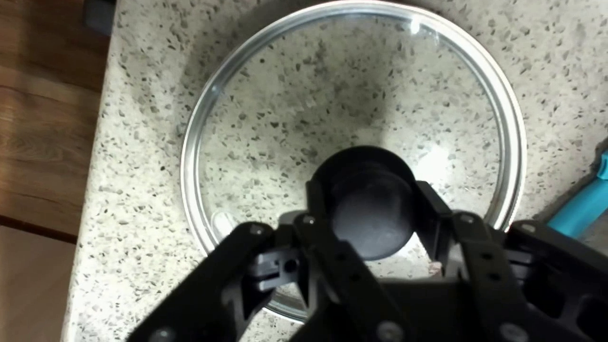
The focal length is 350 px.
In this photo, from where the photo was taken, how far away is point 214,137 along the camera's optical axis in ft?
0.66

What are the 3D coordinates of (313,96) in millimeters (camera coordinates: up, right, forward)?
(42, 4, 195)

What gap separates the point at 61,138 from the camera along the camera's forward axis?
1.06 metres

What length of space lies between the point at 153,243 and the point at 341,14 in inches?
6.94

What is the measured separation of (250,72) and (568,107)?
0.18 m

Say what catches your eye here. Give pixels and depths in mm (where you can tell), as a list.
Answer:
- turquoise utensil [584, 204]: 208 mm
- glass lid [352, 90]

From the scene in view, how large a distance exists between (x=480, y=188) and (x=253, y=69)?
0.15 metres

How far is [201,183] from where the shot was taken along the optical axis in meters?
0.21

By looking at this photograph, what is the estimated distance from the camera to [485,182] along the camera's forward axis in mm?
210

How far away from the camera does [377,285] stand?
0.08m

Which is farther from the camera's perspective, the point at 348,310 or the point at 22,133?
the point at 22,133

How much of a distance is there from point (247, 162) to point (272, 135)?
0.02 meters

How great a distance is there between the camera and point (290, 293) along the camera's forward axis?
0.23 meters

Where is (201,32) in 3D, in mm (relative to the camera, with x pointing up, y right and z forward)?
(74, -55, 185)

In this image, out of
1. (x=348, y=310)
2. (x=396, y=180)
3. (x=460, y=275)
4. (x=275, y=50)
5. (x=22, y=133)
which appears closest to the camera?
(x=348, y=310)

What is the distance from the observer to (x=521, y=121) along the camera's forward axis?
197 mm

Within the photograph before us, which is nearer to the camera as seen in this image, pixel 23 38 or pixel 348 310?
pixel 348 310

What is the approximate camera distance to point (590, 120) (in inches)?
7.94
